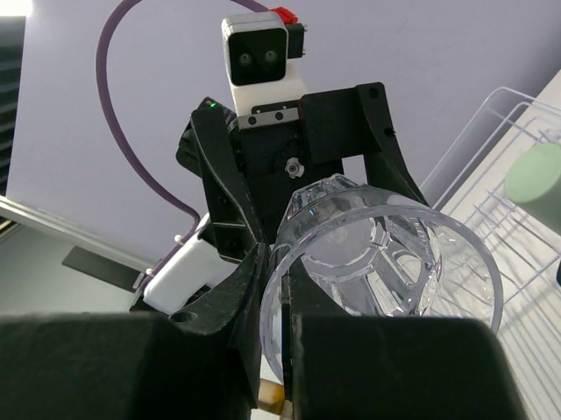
Question: I'm trying to figure out if the spot at pixel 132,90 or the green tumbler located at 536,179 is closer to the camera. Which?
Answer: The green tumbler located at 536,179.

Question: what is distance of the spot at pixel 351,204 to the camera
No need to be exact.
Answer: 141mm.

Question: What is the depth value of the spot at pixel 143,66? No need to be exact.
Answer: 633mm.

Question: If you measured straight from the spot at pixel 542,211 to the green tumbler located at 536,179 with a ruler, what would you get? No need to be exact.
Answer: 28mm.

Question: Between the spot at pixel 159,202 and the spot at pixel 132,90, what's the distance? No need to be exact.
Answer: 247mm.

Question: Range to the spot at pixel 237,307? No need to be exact.
Answer: 79mm.

